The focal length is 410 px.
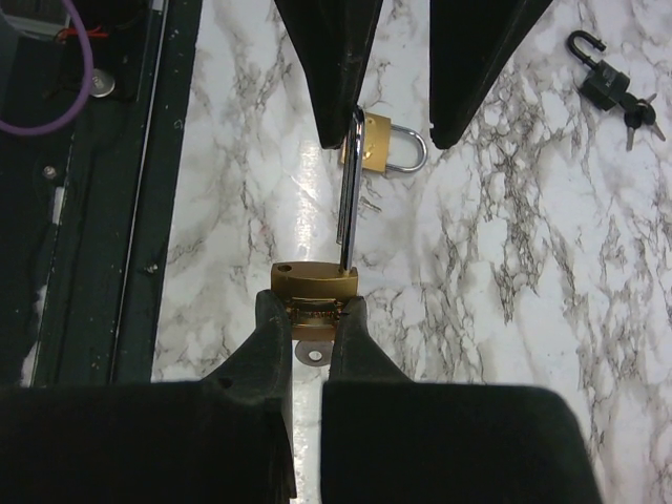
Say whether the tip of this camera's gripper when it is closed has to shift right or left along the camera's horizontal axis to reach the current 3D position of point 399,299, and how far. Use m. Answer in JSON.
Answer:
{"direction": "right", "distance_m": 0.072}

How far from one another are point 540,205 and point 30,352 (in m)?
0.567

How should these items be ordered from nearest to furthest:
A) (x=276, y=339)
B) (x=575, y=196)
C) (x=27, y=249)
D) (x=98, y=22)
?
(x=276, y=339), (x=27, y=249), (x=98, y=22), (x=575, y=196)

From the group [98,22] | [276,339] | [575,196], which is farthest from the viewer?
[575,196]

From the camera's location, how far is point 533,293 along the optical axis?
491 mm

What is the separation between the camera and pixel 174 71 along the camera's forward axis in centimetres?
43.6

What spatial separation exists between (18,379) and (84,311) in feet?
0.248

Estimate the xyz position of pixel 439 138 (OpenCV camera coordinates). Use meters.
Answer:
(0.042, -0.049, 0.172)

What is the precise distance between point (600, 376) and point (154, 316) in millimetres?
511

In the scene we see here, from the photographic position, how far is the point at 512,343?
47.4 cm

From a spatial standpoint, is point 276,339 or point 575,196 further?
point 575,196

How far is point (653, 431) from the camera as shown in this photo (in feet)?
1.636

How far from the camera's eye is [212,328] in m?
0.403

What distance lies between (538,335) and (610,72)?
364 millimetres

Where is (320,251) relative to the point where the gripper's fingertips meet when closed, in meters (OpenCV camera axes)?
(-0.013, -0.023, 0.291)

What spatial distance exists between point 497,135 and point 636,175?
21.7 cm

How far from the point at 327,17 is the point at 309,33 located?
15 millimetres

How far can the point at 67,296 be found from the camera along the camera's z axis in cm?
37.9

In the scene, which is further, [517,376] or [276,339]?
[517,376]

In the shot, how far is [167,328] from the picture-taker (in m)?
0.394

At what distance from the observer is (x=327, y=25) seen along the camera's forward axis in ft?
0.416

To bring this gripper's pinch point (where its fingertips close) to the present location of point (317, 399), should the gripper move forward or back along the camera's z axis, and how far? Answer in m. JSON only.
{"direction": "back", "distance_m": 0.110}

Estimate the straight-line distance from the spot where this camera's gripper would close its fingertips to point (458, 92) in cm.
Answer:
9.7

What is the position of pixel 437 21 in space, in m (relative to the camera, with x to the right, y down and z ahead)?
(0.039, -0.092, 0.162)

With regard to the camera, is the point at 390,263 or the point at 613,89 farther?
the point at 613,89

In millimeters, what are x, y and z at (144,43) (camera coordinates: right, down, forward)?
(-205, -222, 430)

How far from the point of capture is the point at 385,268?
1.487 feet
